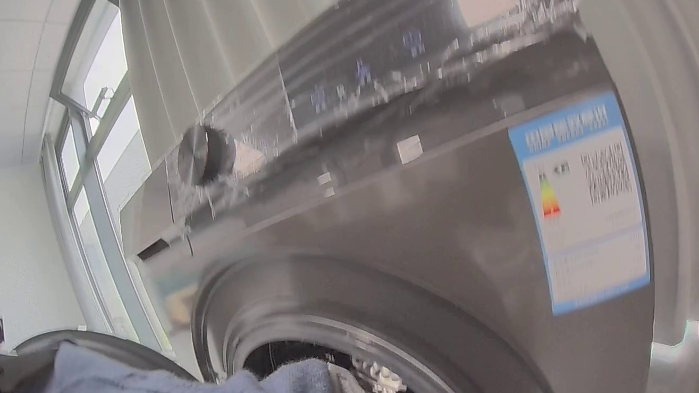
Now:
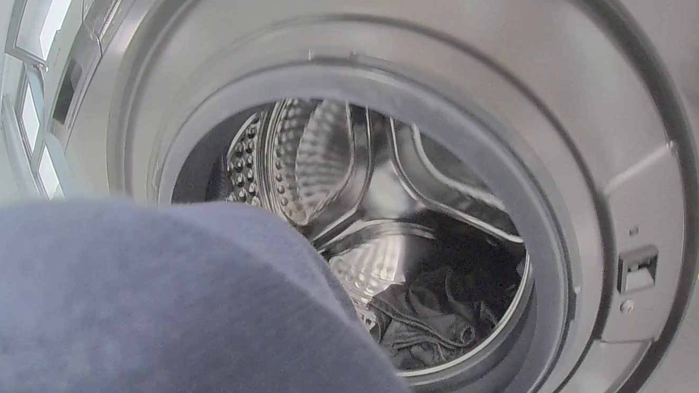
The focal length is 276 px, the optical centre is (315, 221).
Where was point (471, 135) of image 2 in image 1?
[427, 386]
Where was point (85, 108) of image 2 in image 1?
[170, 271]
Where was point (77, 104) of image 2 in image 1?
[162, 263]
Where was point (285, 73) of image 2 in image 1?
[332, 334]
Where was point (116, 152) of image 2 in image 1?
[199, 312]
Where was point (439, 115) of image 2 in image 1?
[412, 376]
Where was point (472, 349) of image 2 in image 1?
out of view
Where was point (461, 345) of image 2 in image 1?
out of view
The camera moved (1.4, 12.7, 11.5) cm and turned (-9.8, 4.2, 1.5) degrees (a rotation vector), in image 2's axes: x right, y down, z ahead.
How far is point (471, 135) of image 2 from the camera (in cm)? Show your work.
In image 1: (427, 386)
Lens distortion: too large to triangulate
Estimated depth ≈ 9.8 cm
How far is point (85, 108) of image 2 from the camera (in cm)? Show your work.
In image 1: (170, 271)
Lens distortion: too large to triangulate
Estimated depth ≈ 21.4 cm
